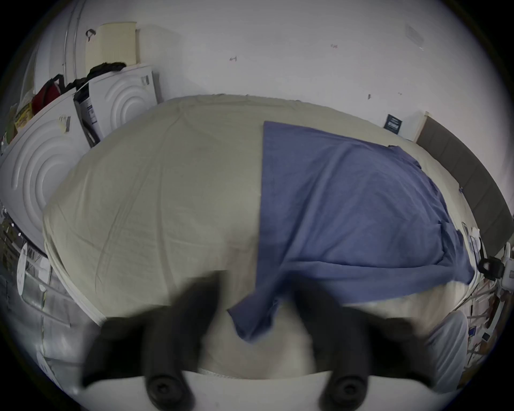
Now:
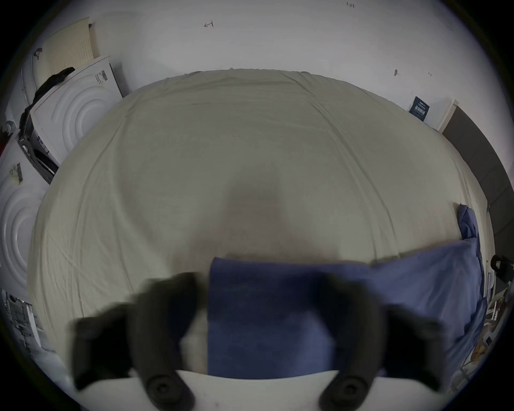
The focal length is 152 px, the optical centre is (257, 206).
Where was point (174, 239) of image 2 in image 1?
[242, 144]
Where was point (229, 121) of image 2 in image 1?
[258, 118]
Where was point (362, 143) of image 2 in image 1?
[326, 131]
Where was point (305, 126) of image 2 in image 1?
[296, 123]
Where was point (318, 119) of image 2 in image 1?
[303, 121]
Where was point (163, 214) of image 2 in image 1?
[235, 139]
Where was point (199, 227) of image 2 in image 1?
[254, 142]
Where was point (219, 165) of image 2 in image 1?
[258, 129]
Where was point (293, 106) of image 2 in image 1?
[290, 116]
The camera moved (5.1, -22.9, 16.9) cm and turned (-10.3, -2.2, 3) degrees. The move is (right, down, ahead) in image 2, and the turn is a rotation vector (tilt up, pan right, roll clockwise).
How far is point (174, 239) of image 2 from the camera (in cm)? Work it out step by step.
Same point in image 1: (242, 144)
Lens distortion: too large to triangulate
Depth by eye ≈ 13.3 cm
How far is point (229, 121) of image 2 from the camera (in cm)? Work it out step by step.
Same point in image 1: (258, 118)
Lens distortion: too large to triangulate
Depth by eye ≈ 22.6 cm
